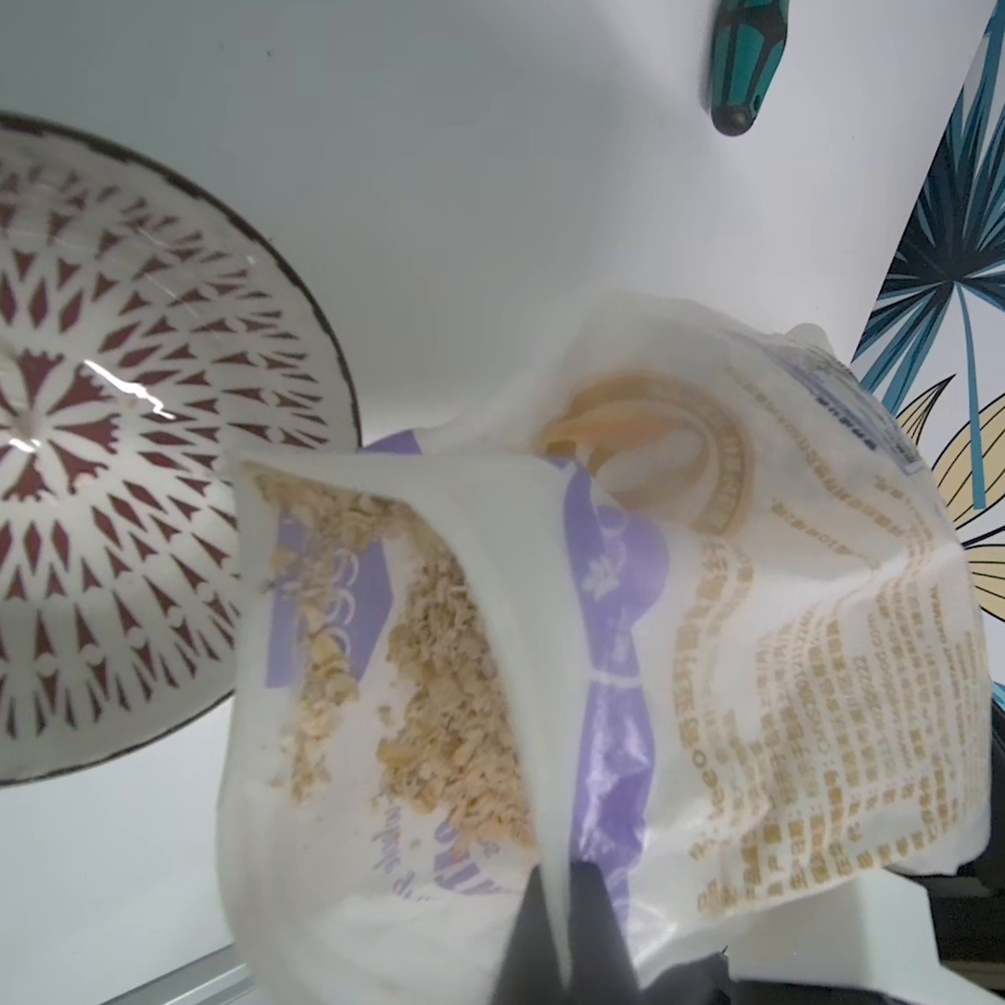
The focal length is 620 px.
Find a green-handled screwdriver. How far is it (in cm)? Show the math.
Position in the image: (751, 19)
Endpoints: (711, 52), (780, 60)
Size in the image = √((780 - 711)² + (60 - 52)²) = 69 px
Real size ≈ 2.9 cm
Distance from the camera = focal length · real size / size in the image = 620 · 2.9 / 69 = 26.1 cm
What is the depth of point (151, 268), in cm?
13.4
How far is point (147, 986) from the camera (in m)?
0.239
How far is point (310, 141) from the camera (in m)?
0.174
